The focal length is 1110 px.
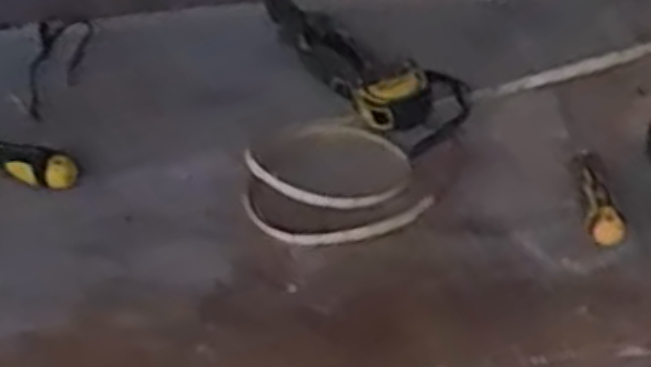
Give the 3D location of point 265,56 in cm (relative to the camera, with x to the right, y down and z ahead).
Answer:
(-6.0, -12.8, 112.3)

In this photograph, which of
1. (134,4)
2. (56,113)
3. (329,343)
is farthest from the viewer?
(134,4)

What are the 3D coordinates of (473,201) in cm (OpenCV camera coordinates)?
(12.6, 1.5, 94.0)

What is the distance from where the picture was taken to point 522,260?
88.7cm

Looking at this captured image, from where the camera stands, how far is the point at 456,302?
84.6 cm

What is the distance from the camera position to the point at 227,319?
88.3cm

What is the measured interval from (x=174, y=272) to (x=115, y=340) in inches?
3.34

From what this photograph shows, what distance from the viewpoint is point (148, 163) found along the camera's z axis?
1.041m

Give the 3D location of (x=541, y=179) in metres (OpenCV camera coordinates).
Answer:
(0.189, -0.004, 0.967)

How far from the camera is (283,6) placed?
118.3 centimetres

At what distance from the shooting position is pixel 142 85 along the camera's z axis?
1.123m

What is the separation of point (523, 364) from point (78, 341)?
13.39 inches

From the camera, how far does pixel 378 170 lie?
0.973 meters

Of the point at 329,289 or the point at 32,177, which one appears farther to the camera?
the point at 32,177

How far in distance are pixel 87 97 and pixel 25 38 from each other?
146 millimetres

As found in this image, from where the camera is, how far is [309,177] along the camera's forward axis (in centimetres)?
96.6

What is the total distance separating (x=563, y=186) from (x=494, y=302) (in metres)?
0.156

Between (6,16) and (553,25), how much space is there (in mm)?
594

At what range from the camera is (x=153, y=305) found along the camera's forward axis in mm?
880

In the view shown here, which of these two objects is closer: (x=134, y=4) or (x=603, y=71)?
(x=603, y=71)

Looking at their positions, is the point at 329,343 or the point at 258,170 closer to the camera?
the point at 329,343

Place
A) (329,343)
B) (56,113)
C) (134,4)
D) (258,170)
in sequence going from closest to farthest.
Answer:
(329,343) < (258,170) < (56,113) < (134,4)

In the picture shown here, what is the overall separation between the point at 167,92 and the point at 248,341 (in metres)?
0.351
